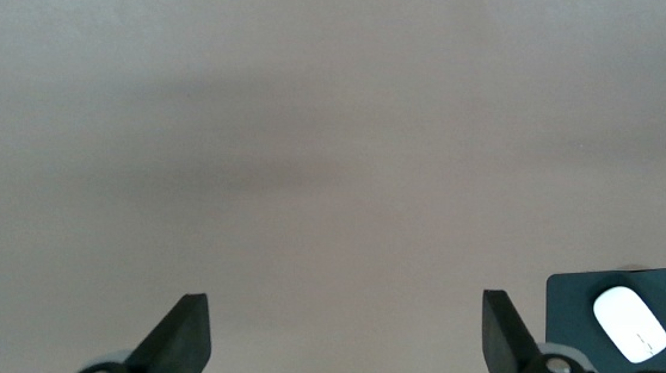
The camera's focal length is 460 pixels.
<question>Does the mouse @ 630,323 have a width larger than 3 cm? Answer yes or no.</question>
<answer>Yes.</answer>
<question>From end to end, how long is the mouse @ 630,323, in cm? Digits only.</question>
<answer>10.0</answer>
